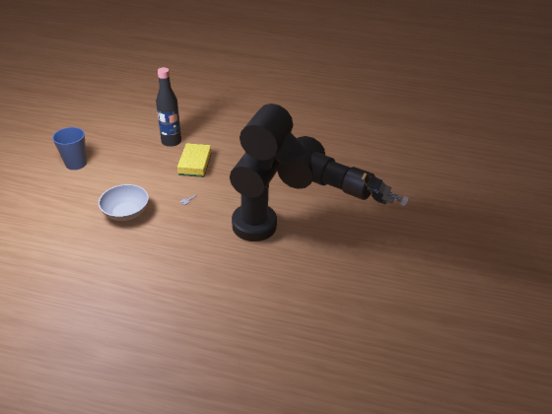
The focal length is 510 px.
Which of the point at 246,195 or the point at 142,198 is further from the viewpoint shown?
the point at 142,198

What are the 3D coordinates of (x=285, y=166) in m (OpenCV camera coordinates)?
(0.021, -0.090, 1.112)

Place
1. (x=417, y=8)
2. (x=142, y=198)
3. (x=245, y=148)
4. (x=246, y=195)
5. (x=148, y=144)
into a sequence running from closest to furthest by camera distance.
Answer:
(x=245, y=148)
(x=246, y=195)
(x=142, y=198)
(x=148, y=144)
(x=417, y=8)

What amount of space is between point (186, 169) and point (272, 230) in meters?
0.325

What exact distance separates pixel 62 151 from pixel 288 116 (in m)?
0.660

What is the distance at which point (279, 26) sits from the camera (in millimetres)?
2191

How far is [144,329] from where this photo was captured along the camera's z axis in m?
1.028

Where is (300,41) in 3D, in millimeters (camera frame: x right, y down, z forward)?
(100, -682, 2078)

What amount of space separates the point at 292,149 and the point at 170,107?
0.497 meters

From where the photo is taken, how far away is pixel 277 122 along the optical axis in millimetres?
1026

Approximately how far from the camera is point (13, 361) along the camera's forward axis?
3.170 ft

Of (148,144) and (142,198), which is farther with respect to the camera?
(148,144)

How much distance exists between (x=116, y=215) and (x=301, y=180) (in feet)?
1.579

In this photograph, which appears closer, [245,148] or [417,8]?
[245,148]

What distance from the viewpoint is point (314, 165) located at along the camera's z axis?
1.095 m

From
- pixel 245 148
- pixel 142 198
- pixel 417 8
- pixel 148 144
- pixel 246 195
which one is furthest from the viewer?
pixel 417 8

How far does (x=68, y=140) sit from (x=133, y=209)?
12.16 inches

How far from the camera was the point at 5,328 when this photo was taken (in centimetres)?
101.8

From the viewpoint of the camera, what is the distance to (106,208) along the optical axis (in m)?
1.267

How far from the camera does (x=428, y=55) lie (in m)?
2.026

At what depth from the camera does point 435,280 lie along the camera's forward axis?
1152 millimetres

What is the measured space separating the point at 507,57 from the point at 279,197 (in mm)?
1298

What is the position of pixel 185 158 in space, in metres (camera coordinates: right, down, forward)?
(-0.250, -0.136, 1.406)
